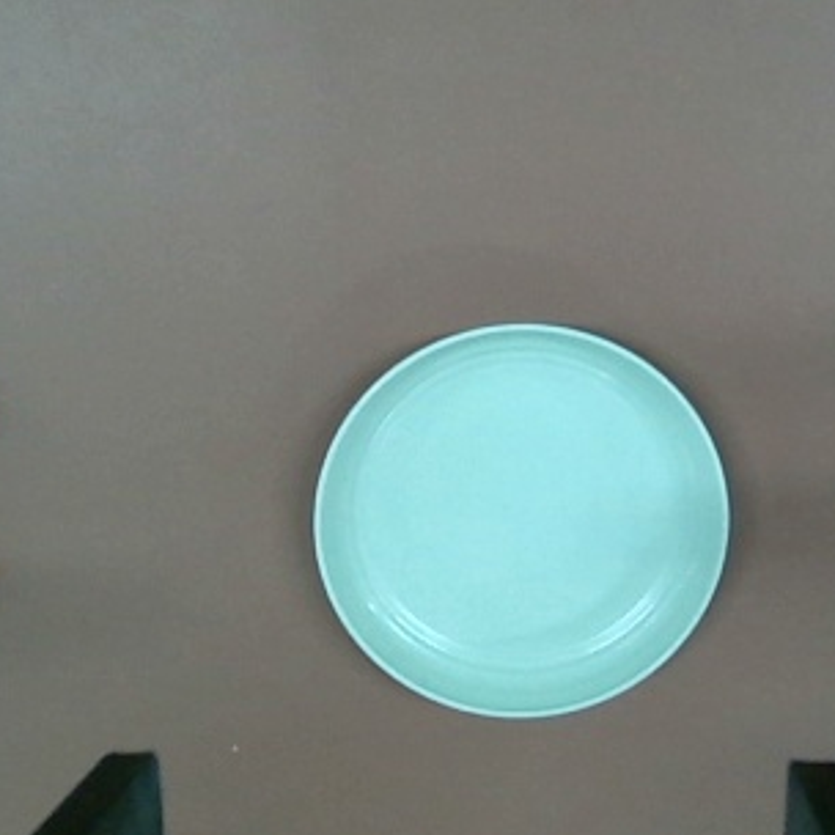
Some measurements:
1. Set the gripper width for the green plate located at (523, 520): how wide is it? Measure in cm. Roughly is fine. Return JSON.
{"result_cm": 20}
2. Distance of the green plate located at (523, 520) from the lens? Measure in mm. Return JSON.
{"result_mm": 530}
